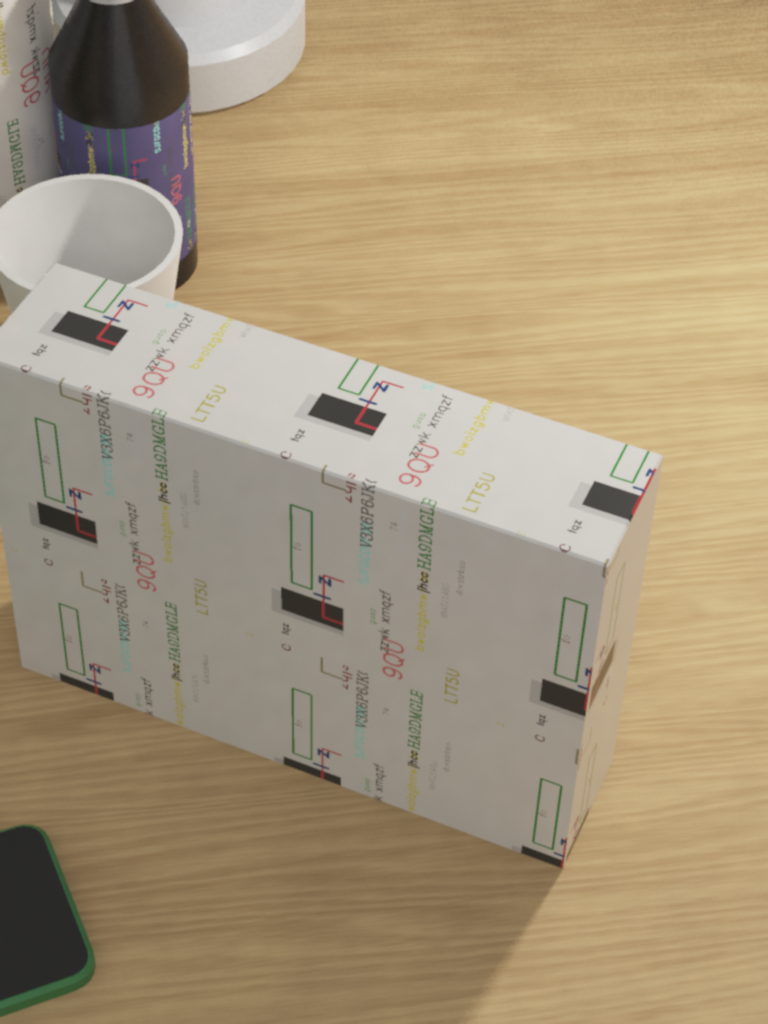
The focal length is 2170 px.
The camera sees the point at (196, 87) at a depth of 1.05 metres.
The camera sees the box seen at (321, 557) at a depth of 0.71 metres.
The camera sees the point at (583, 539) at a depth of 0.66 metres.
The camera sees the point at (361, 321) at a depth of 0.97 metres.
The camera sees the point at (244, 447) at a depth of 0.69 metres.
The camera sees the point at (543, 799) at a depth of 0.75 metres.
